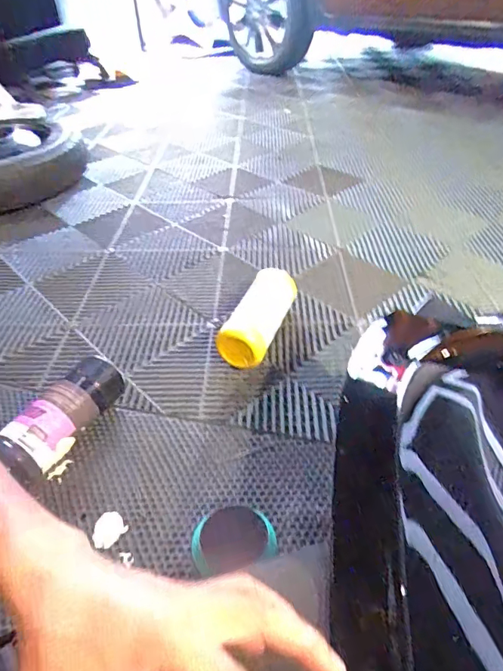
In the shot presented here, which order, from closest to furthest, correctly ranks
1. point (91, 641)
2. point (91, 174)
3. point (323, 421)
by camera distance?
point (91, 641) < point (323, 421) < point (91, 174)

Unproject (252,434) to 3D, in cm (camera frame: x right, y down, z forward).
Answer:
(0.2, 14.4, 66.7)

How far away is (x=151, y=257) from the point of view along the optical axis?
108.1cm

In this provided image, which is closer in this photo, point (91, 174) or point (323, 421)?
point (323, 421)

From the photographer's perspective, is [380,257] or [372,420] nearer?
[372,420]

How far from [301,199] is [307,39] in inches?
47.34

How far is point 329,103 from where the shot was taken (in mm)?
1972

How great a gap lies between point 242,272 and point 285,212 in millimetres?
256

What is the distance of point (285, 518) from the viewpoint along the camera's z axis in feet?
1.862

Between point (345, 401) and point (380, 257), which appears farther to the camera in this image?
point (380, 257)

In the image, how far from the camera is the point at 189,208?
127.7cm

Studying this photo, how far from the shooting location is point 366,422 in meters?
0.646

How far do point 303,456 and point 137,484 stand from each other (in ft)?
0.738

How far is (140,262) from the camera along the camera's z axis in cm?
108.2

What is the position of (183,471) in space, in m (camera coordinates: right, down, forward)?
(-0.091, 0.184, 0.625)

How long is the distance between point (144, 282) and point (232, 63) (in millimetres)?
1788

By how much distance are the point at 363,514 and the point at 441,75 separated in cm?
207.0

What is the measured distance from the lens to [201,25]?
2.079 m

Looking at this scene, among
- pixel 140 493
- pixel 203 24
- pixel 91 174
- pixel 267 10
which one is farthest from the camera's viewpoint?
pixel 203 24

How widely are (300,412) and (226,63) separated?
2.193m

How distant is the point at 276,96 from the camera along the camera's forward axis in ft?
6.938

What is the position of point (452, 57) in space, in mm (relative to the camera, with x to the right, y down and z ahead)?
(848, -1176, 1883)

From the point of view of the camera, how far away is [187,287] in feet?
3.240
